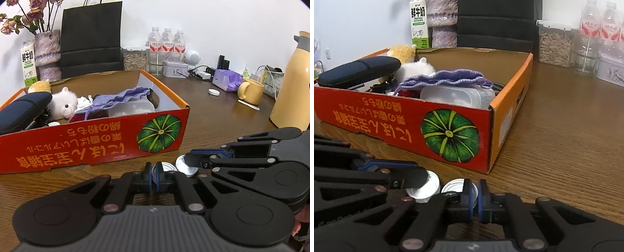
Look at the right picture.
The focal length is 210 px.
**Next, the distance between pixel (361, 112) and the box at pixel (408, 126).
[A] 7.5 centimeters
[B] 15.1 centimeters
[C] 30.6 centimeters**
[A]

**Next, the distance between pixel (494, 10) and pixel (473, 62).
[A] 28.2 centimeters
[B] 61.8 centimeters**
[A]

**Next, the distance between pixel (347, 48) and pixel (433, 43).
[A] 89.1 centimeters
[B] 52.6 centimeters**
[A]

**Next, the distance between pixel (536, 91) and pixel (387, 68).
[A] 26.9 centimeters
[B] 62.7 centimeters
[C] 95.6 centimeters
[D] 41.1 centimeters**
[A]

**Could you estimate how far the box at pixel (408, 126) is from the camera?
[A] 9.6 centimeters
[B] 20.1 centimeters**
[B]

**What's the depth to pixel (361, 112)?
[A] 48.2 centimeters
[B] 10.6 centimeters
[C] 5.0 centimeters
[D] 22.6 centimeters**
[D]

